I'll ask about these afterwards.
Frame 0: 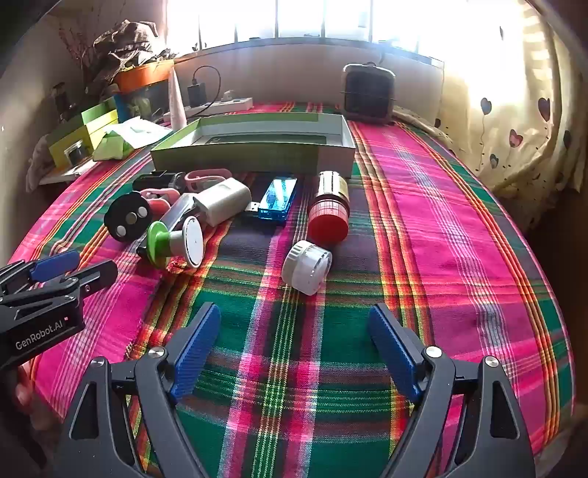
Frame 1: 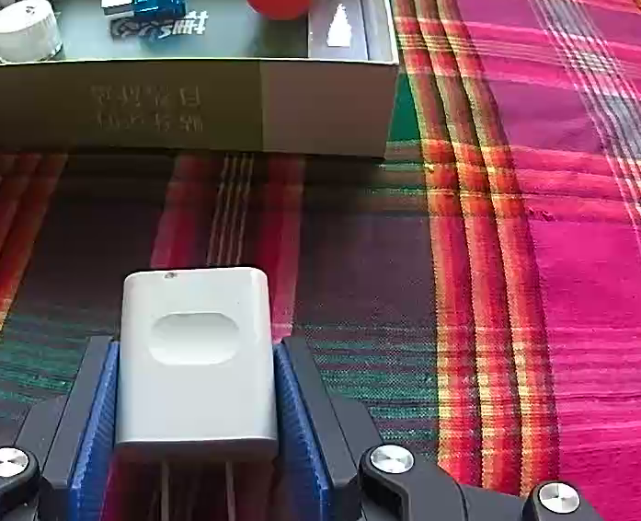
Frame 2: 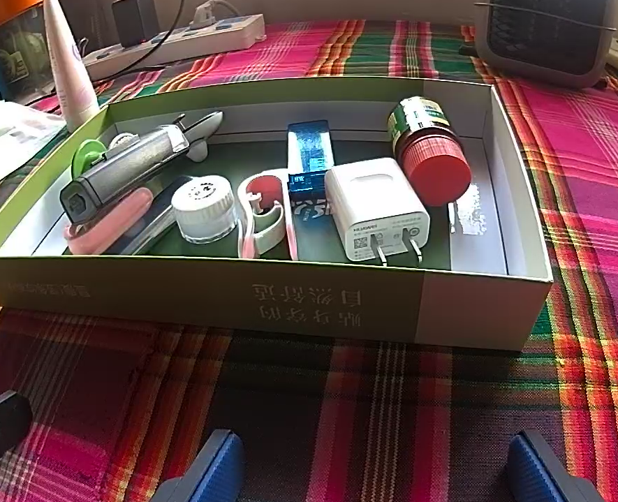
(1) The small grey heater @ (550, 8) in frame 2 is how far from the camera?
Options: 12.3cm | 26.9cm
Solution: 26.9cm
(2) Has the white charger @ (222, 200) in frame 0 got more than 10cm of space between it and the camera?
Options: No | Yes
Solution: Yes
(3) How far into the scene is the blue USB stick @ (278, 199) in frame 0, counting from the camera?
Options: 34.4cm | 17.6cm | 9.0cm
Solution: 17.6cm
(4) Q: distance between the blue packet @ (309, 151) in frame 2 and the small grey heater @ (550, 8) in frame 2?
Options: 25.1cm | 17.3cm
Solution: 25.1cm
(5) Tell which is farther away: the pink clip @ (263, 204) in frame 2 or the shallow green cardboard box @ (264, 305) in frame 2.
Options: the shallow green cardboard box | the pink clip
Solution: the pink clip
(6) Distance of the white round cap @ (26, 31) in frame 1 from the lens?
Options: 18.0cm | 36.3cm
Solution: 18.0cm
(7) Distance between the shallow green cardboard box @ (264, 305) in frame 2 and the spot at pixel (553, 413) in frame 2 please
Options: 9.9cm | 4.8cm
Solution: 9.9cm
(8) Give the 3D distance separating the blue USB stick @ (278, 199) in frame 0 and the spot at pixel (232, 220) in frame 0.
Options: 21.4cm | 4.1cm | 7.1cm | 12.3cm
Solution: 4.1cm
